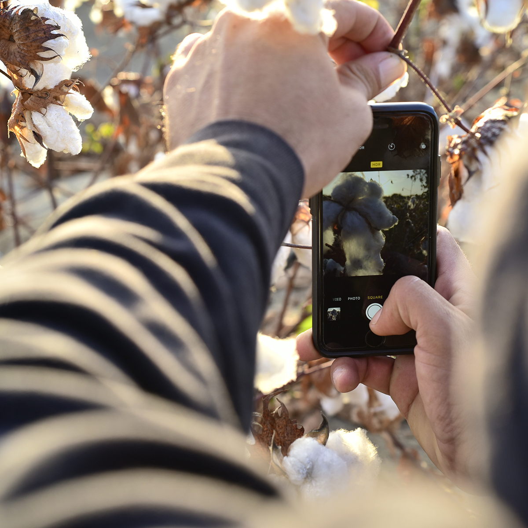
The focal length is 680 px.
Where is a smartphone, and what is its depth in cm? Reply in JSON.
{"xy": [375, 231], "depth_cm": 37.1}
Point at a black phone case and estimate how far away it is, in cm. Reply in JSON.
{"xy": [317, 233], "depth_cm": 36.6}
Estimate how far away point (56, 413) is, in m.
0.20
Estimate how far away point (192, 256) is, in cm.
22.5
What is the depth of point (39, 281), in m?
0.21
